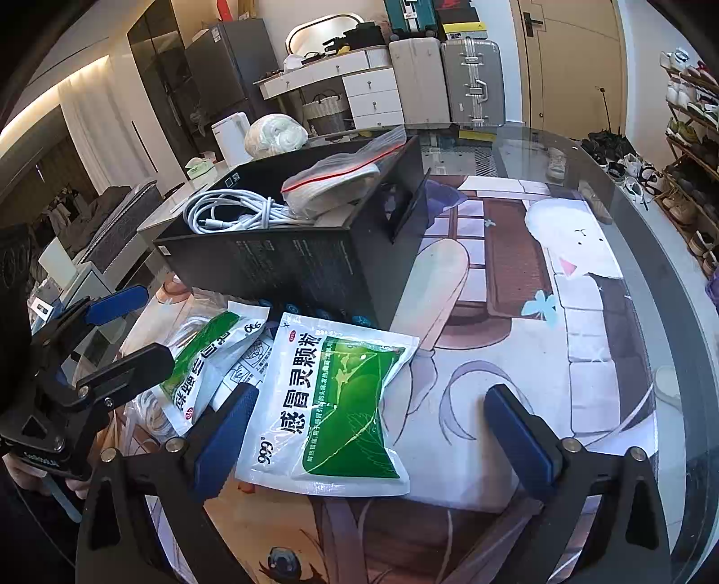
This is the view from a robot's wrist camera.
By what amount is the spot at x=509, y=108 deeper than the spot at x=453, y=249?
Around 51.7 inches deeper.
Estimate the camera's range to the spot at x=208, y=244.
That's 5.2 inches.
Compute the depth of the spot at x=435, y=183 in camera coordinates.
Somewhere near 10.2 inches.
